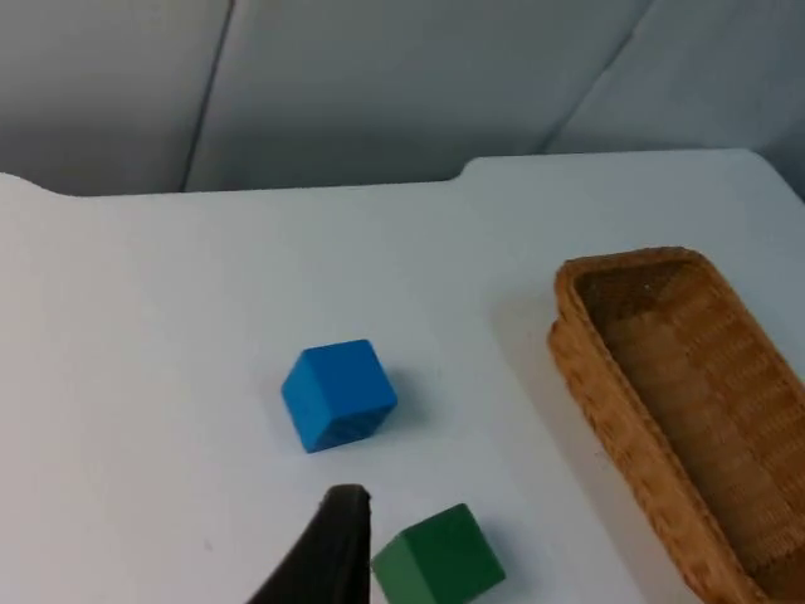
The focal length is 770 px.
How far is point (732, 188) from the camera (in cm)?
93.7
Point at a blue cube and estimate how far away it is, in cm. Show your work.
Location: (340, 395)
Edge pixels: (290, 411), (385, 374)
Apparent size = √((385 − 290)² + (411 − 374)²) = 102 px
True size ≈ 6.8 cm
Distance = focal length × true size ÷ apparent size = 770 × 6.8 ÷ 102 = 51.3 cm
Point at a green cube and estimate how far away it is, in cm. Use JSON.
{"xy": [440, 560], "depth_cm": 43.8}
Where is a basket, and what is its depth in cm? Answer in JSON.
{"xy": [688, 397], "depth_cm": 67.0}
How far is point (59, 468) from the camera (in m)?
0.44
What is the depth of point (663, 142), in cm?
95.4
